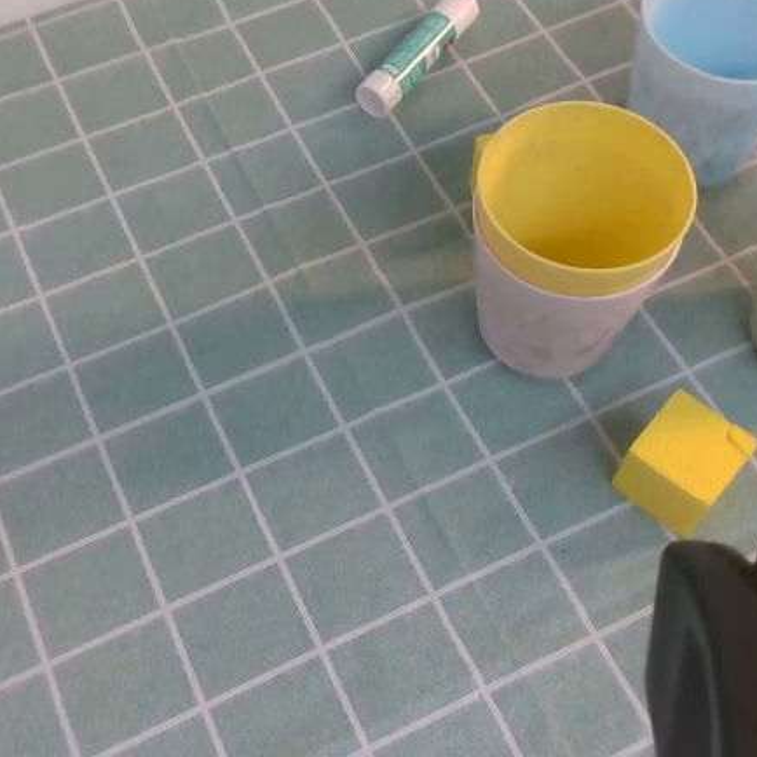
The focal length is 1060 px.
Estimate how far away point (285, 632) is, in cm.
40.2
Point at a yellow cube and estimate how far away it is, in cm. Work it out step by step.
Position in the image: (682, 461)
Endpoints: (645, 510), (719, 413)
Size in pixels = √((719 − 645)² + (510 − 413)²) = 122 px
Physical size ≈ 4.7 cm
Distance from the camera = focal length × physical size ÷ size in pixels = 1060 × 4.7 ÷ 122 = 40.8 cm
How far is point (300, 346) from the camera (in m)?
0.462
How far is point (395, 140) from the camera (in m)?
0.518
